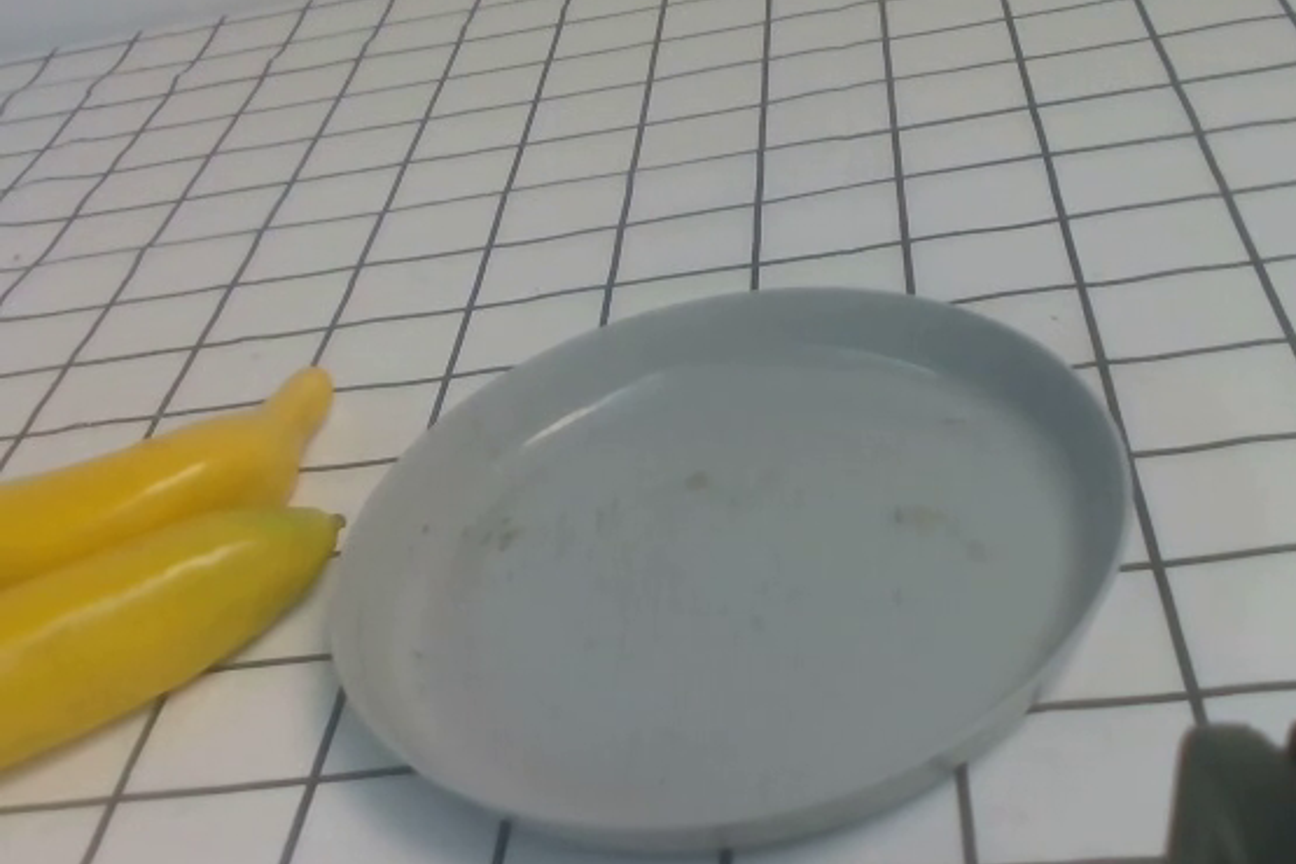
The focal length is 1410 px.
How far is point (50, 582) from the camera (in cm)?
35.0
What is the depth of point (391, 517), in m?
0.375
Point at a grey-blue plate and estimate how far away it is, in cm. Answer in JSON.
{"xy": [727, 566], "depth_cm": 35.8}
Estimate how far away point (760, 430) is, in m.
0.395
